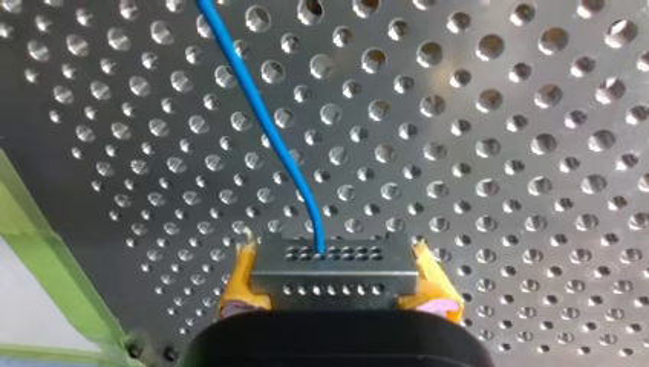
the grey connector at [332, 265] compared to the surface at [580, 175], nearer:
The grey connector at [332, 265]
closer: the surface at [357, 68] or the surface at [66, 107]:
The surface at [357, 68]
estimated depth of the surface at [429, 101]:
17.7cm
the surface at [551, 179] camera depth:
18.6cm
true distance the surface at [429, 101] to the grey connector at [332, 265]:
9.1cm
